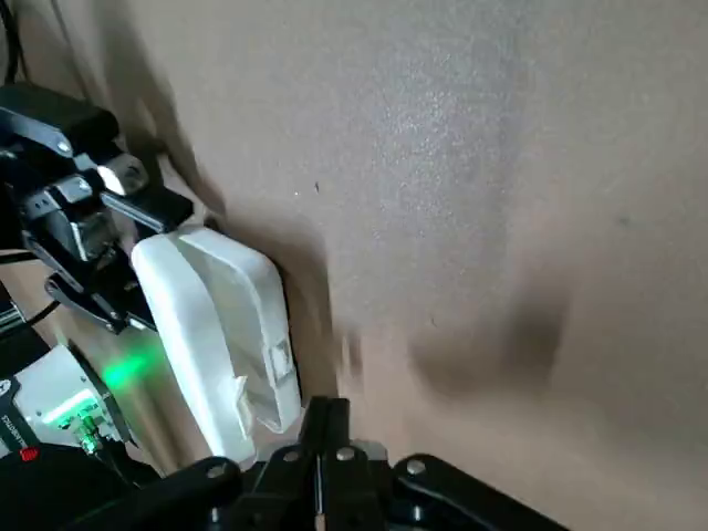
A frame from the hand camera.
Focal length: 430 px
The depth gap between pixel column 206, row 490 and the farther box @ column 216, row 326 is 3.1 in.
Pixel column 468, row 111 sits 4.1 in from the camera.
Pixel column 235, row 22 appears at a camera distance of 5.6 in.
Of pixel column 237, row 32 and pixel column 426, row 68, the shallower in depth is pixel column 426, row 68.
